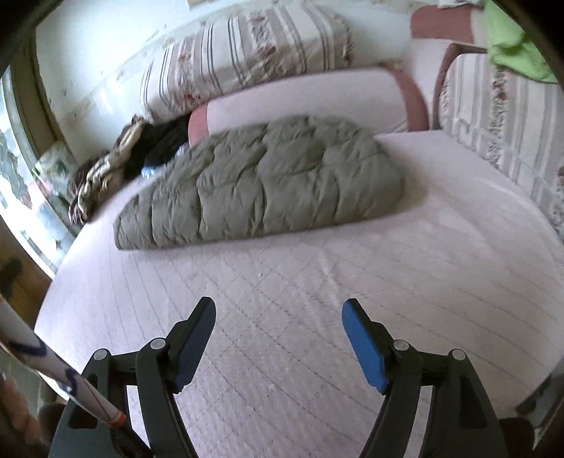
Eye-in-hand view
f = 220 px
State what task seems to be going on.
Probably folding or tidying a garment on a bed.
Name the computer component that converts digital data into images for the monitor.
The graphics card (GPU).
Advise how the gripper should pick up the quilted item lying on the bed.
Pinch a fold of fabric gently and lift slowly.
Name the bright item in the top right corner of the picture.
It is a piece of light green fabric, only partly in view.
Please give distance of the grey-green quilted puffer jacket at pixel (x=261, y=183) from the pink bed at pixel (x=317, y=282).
153 millimetres
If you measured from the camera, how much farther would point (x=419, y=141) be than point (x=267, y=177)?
188 millimetres
